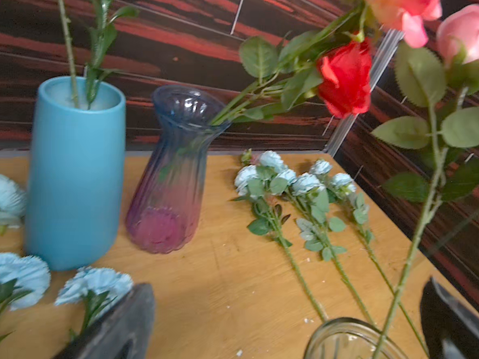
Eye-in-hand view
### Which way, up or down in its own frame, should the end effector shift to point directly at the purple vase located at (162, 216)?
Down

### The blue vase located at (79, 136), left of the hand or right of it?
Left

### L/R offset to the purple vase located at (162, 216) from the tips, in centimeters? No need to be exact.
Left 16 cm

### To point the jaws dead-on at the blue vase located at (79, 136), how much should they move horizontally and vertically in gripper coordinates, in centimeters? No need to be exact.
Left 19 cm and down 3 cm

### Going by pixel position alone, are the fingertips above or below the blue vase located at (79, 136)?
Below

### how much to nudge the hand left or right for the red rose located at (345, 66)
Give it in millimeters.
Right 54 mm

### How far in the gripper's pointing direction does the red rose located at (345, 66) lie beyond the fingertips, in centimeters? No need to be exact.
17 cm

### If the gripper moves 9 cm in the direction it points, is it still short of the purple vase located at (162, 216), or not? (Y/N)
Y

